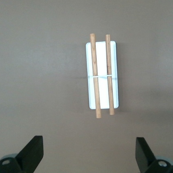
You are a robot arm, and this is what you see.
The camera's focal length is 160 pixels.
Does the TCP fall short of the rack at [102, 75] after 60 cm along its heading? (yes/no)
no
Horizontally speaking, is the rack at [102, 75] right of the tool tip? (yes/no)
yes
